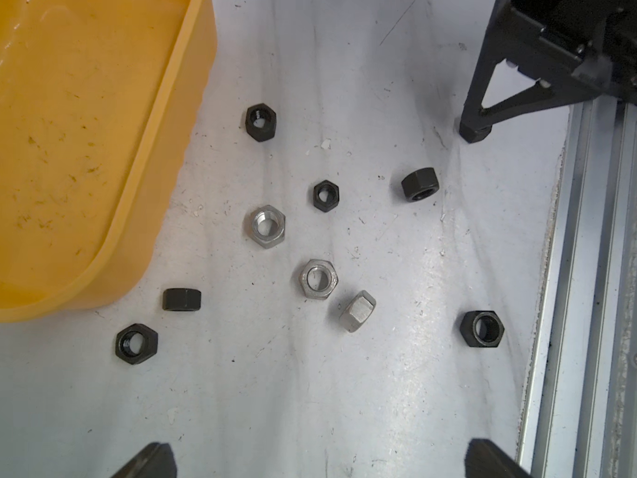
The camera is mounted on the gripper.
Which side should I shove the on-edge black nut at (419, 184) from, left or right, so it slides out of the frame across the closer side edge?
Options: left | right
left
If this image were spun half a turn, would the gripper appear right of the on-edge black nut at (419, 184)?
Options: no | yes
yes
